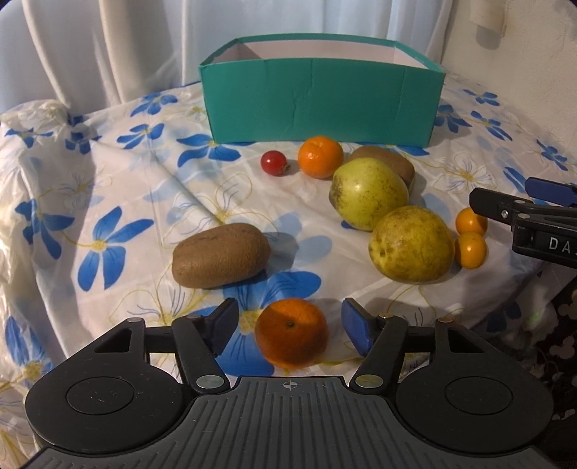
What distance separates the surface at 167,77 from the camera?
Roughly 43.8 cm
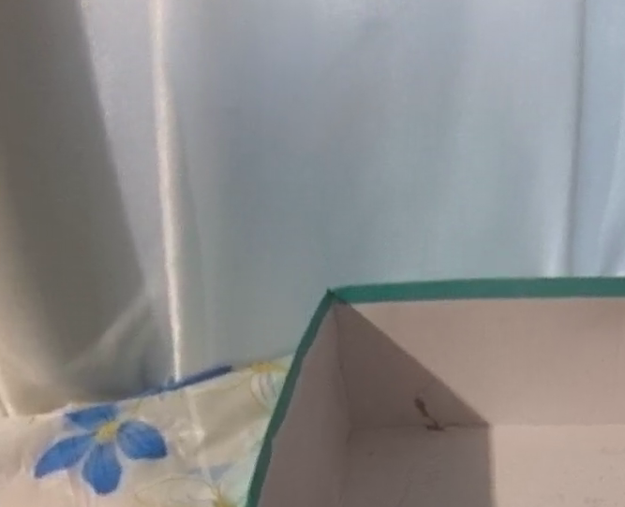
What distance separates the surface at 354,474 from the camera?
Roughly 41.3 cm
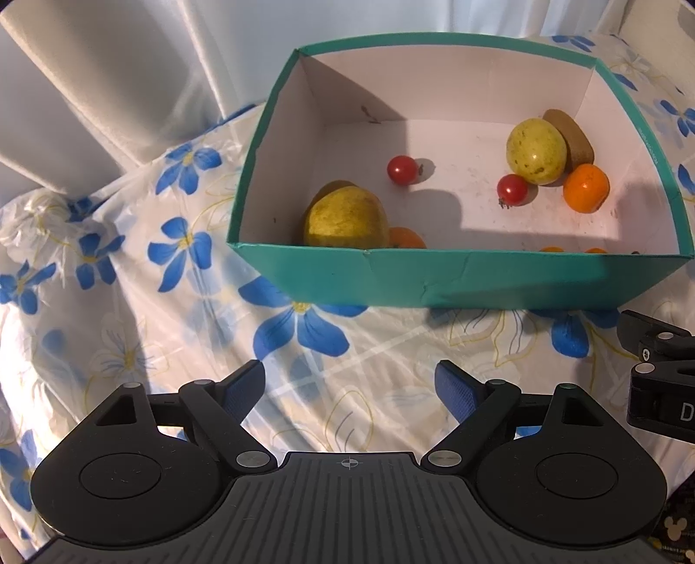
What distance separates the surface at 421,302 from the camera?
Roughly 22.5 cm
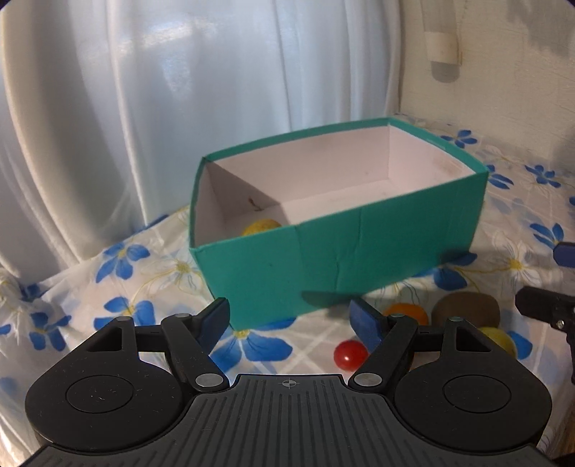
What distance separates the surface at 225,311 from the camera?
Roughly 12.7 cm
